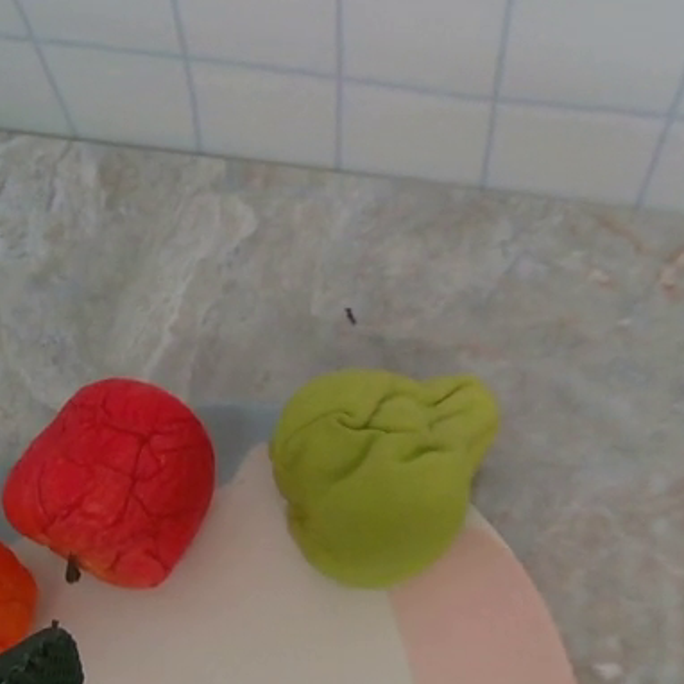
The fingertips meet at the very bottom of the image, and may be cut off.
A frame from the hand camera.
Taken left-right from the claw, the wrinkled yellow-green fruit near x=376, y=450 is located 0.6 cm to the left.
In this image, the red fruit near x=113, y=489 sits on the gripper's left.
The wrinkled yellow-green fruit near x=376, y=450 lies ahead of the gripper tips, along the gripper axis, by 10.4 cm.
